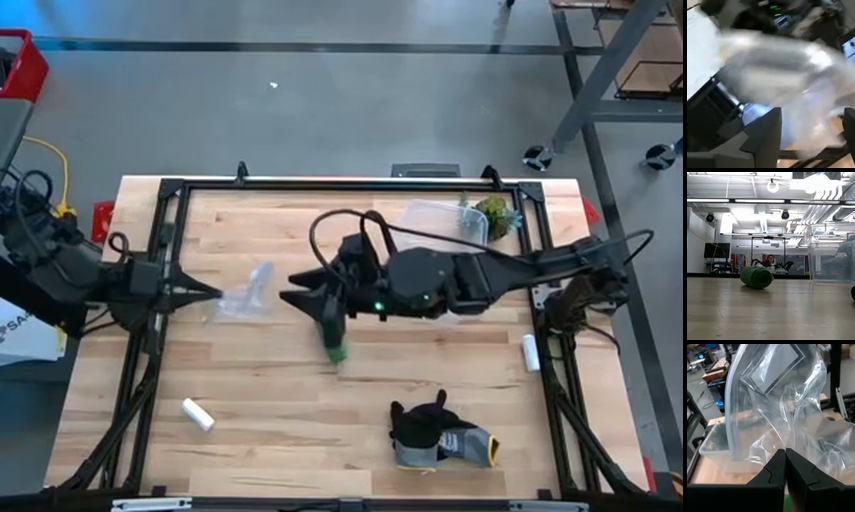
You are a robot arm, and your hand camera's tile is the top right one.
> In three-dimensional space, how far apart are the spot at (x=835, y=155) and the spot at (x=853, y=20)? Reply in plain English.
The 3D distance between the spot at (x=835, y=155) and the spot at (x=853, y=20) comes to 0.589 metres.
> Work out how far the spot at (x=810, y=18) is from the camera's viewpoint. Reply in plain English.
In this image, the depth of the spot at (x=810, y=18) is roughly 0.252 metres.
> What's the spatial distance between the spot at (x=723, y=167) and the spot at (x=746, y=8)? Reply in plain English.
Measured point to point, the spot at (x=723, y=167) and the spot at (x=746, y=8) are 0.225 metres apart.
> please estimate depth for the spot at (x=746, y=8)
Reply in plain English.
The z-distance from the camera to the spot at (x=746, y=8) is 0.236 metres.
